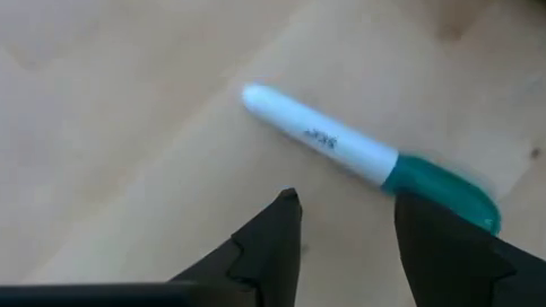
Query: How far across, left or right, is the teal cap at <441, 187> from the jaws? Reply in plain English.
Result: For the teal cap at <441, 187>: 3.0 cm right.
